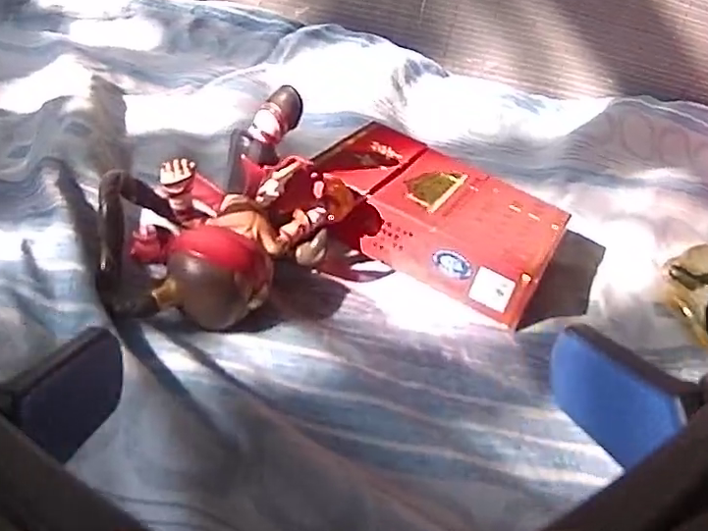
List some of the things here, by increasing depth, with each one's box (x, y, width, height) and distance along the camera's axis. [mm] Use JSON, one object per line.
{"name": "red action figure", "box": [99, 86, 259, 245], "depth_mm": 199}
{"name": "red box", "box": [314, 123, 255, 205], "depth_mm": 241}

